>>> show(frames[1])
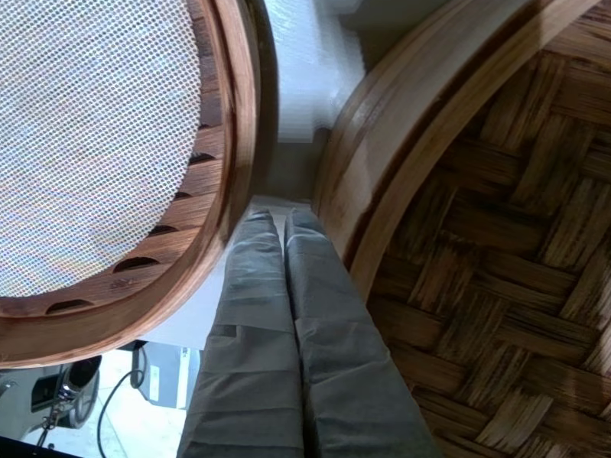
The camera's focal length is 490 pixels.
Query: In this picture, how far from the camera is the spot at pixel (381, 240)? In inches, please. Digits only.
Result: 5.6
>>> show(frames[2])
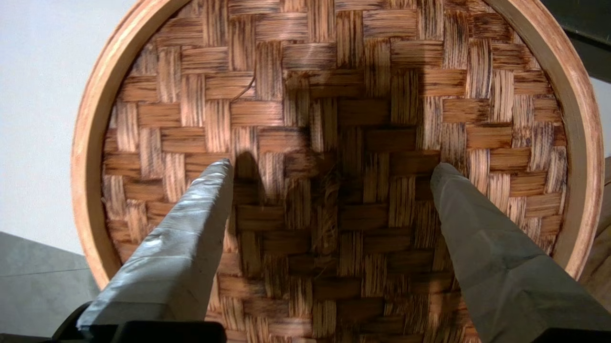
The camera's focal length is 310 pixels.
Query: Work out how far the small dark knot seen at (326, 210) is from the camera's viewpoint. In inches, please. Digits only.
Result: 6.1
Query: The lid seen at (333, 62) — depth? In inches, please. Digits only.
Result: 5.7
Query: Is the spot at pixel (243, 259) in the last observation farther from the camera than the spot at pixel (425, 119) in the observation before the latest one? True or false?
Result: True.
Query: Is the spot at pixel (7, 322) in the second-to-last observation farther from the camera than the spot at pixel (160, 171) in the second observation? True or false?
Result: True.
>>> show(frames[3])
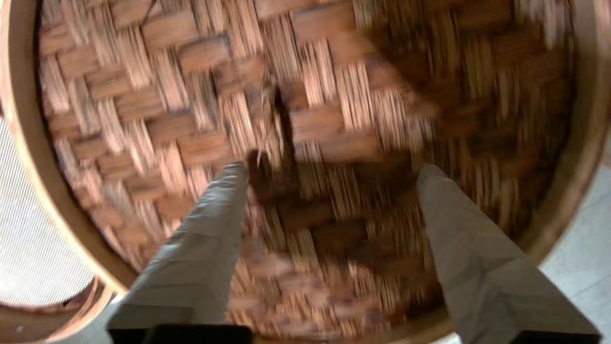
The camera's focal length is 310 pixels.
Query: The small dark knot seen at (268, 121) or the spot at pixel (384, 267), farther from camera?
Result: spot at pixel (384, 267)
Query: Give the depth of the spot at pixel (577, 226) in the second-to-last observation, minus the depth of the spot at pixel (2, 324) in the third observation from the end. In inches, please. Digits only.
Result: -3.0
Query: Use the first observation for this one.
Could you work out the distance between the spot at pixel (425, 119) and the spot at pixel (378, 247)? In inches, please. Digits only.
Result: 1.5
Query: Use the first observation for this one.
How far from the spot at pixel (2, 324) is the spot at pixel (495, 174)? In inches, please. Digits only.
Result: 9.1
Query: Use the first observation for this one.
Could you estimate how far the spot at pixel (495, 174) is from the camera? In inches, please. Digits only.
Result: 5.5
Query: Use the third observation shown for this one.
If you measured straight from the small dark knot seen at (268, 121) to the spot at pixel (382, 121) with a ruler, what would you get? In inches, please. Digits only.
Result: 1.9
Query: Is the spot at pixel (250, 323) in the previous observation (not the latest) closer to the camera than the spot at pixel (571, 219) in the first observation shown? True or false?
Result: False.
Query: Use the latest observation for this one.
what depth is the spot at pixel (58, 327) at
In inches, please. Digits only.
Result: 11.5
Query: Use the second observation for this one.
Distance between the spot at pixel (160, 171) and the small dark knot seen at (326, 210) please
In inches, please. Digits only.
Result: 3.5
